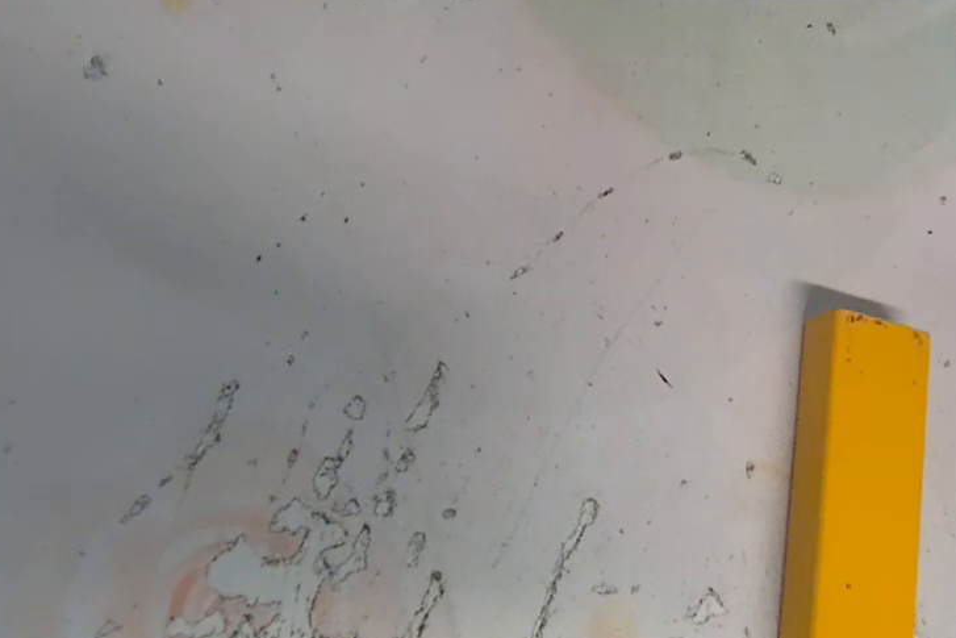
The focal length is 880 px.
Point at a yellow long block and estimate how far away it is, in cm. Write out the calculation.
Pixel: (842, 629)
Edge pixels: (790, 508), (921, 516)
Size in pixels = √((921 − 790)² + (516 − 508)²) = 131 px
Physical size ≈ 3.2 cm
Distance = focal length × physical size / size in pixels = 880 × 3.2 / 131 = 21.5 cm
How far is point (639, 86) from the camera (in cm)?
22.5
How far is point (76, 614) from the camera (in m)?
0.173
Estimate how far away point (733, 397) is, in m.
0.222
